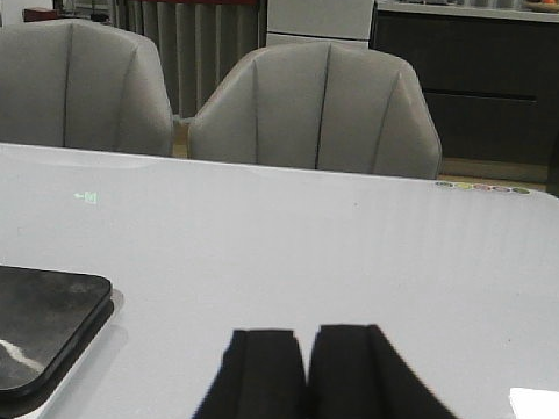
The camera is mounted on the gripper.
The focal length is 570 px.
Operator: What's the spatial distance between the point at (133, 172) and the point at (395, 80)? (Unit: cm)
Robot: 54.1 cm
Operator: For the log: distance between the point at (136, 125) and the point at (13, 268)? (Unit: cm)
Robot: 67.4 cm
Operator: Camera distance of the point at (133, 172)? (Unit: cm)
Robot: 82.0 cm
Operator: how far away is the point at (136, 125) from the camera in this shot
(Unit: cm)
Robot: 110.6 cm
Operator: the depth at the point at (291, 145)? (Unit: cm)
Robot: 115.3 cm
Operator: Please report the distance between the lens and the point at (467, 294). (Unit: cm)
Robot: 54.0 cm
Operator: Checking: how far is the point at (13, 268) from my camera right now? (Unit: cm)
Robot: 46.8 cm
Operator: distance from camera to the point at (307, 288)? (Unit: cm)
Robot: 53.4 cm
